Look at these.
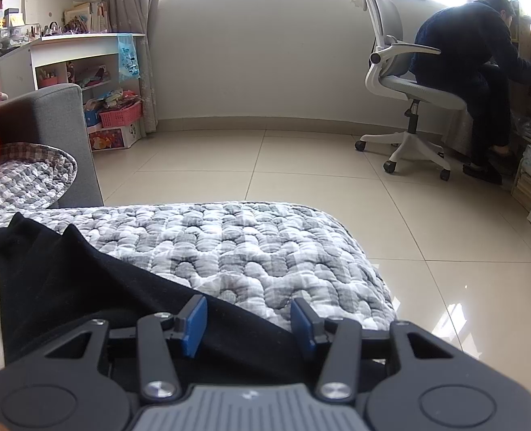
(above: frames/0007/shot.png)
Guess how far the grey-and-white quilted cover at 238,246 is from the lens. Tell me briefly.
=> Depth: 8.4 inches.
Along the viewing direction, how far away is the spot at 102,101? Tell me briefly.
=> Depth: 63.1 inches.
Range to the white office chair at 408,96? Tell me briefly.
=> Maybe 51.1 inches.
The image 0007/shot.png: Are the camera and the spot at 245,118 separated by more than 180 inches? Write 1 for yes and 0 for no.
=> 0
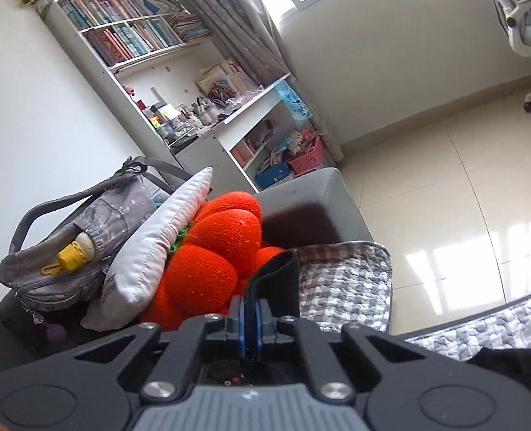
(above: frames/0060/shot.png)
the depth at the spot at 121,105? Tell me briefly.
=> 46.0 inches.
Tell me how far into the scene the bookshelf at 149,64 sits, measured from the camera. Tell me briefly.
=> Close to 56.5 inches.
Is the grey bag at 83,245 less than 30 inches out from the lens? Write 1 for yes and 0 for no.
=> 1
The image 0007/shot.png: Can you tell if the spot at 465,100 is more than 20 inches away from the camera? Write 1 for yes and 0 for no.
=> 1
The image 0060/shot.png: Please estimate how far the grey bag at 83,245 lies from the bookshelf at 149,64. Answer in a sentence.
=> I'd say 52.2 inches.
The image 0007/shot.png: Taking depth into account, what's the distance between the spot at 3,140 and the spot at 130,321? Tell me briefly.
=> 28.1 inches
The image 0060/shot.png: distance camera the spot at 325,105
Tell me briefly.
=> Approximately 77.0 inches.
